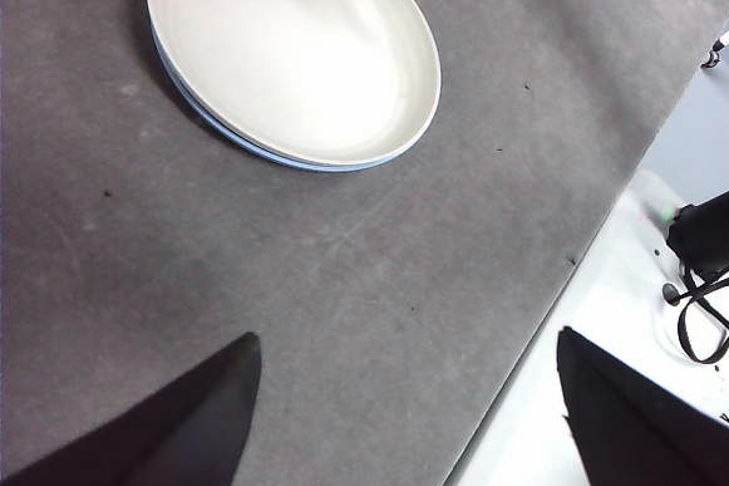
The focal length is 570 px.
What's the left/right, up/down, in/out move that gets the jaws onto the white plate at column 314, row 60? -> left: 7 cm, up: 3 cm, forward: 32 cm
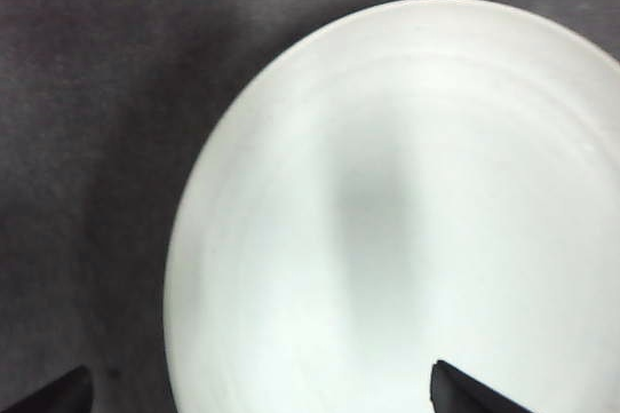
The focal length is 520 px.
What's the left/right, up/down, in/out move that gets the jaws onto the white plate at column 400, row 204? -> right: 5 cm, up: 2 cm, forward: 8 cm
